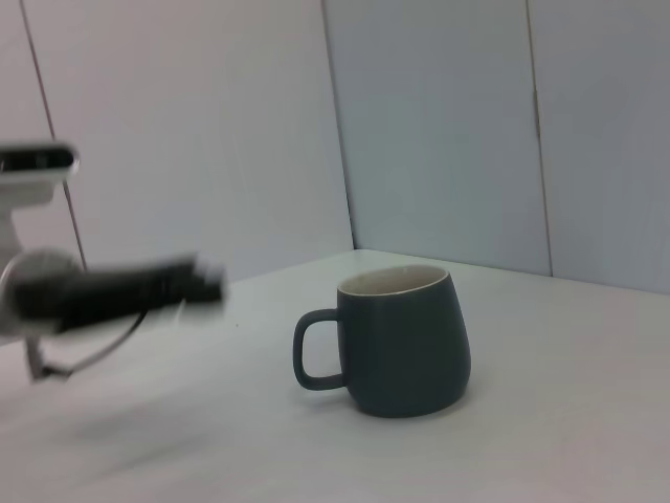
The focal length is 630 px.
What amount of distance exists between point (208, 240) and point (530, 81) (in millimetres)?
477

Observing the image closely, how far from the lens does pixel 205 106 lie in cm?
87.0

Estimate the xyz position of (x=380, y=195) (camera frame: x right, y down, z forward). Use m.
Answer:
(0.057, -0.085, 0.935)

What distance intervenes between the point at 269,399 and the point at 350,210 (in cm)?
55.8

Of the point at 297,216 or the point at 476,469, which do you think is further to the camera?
the point at 297,216

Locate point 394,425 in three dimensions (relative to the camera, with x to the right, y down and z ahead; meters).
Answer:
(0.034, 0.114, 0.419)

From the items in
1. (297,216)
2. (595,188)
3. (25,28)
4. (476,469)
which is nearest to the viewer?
(476,469)

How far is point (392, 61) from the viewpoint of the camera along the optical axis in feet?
2.741

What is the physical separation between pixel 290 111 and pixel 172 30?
0.197 meters

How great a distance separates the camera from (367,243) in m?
0.995

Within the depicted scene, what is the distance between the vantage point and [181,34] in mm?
841

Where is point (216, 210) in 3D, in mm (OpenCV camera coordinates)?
(-178, -61, 895)

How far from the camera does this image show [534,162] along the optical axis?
2.214 ft

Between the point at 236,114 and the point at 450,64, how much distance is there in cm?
31.5

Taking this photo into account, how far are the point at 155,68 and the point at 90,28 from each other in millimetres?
87

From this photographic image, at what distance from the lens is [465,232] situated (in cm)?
79.5

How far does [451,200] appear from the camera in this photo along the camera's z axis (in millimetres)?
803

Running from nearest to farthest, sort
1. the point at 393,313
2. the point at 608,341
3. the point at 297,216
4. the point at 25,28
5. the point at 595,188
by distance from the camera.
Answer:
the point at 393,313 < the point at 608,341 < the point at 595,188 < the point at 25,28 < the point at 297,216

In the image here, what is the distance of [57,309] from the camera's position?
382mm

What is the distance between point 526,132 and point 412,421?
379 mm

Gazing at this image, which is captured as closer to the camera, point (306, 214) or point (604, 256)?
point (604, 256)

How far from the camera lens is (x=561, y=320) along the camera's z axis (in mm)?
564

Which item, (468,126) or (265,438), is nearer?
(265,438)
